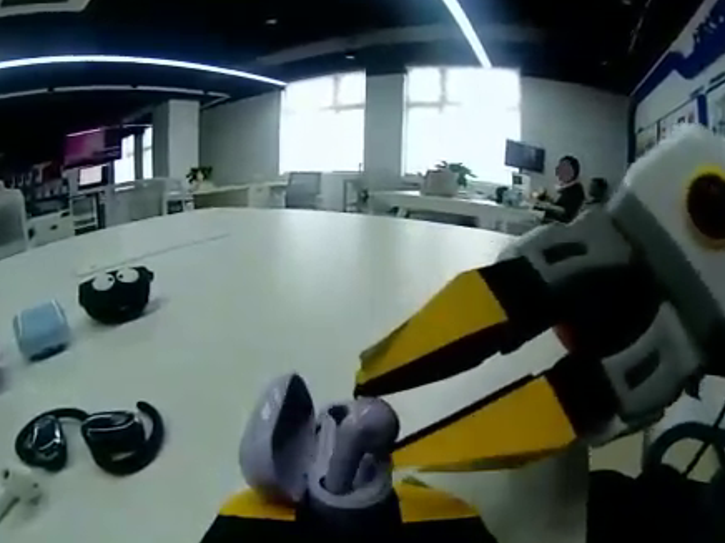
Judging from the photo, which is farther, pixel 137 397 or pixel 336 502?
pixel 137 397

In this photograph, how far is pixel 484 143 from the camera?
13.920 feet

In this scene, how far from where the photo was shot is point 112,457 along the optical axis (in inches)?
4.24

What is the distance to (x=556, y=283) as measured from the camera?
106 mm

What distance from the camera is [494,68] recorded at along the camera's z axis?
3.948 m

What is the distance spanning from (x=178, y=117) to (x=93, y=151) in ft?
12.231

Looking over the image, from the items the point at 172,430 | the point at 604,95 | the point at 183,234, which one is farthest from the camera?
the point at 604,95

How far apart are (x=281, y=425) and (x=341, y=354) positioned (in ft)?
0.453

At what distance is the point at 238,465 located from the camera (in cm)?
12.3

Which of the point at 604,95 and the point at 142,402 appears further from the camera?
the point at 604,95

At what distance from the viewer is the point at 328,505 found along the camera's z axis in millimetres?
70

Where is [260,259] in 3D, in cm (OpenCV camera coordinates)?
(-13.3, -1.7, 44.7)

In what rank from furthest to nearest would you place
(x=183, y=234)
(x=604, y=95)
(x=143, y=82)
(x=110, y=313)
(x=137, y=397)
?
(x=143, y=82) > (x=604, y=95) > (x=183, y=234) > (x=110, y=313) > (x=137, y=397)

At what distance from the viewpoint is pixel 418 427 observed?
0.153 metres

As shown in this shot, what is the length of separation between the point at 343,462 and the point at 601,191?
4.772 meters

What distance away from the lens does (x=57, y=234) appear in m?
2.081

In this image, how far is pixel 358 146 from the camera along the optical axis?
16.609ft

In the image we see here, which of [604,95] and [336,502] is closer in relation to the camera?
[336,502]

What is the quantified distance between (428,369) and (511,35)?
4.497 metres

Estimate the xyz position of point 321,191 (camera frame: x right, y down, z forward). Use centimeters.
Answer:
(-54.8, -110.2, 472.6)

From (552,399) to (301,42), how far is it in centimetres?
520.3

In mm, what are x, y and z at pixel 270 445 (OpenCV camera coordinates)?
(-22, 42, 75)

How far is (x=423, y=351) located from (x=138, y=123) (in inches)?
298.60
